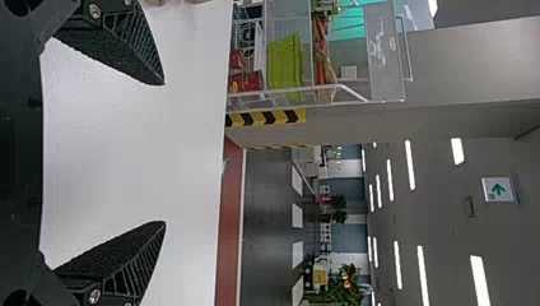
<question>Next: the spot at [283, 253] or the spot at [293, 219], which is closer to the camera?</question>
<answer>the spot at [283, 253]</answer>
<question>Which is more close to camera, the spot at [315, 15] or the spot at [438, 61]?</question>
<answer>the spot at [315, 15]</answer>
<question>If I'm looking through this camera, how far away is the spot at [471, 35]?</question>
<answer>2.10 m</answer>
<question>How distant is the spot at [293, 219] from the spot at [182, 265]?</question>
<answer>6.49 m</answer>
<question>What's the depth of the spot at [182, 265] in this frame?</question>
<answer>0.38 m</answer>
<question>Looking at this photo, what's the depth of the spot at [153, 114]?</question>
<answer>0.33 m</answer>
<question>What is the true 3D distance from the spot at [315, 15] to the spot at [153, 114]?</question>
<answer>1.63 m</answer>
